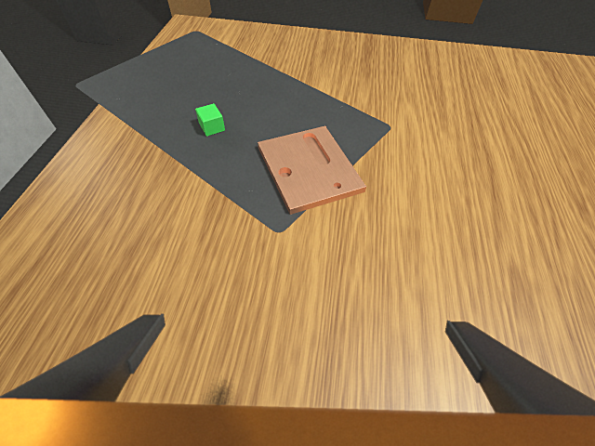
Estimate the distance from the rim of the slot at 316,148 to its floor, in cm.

0.7

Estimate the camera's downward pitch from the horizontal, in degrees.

55

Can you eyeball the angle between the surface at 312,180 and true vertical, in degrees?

90

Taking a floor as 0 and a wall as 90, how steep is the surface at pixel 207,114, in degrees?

2

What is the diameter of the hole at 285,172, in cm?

1.7

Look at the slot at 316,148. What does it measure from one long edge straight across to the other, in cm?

1.8

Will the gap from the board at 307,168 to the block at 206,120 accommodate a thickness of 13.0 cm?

nope

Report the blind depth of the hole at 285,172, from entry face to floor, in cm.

1.0

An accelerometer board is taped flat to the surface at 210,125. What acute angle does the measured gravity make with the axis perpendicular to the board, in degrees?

90

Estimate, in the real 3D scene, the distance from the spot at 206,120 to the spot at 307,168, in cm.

15.3

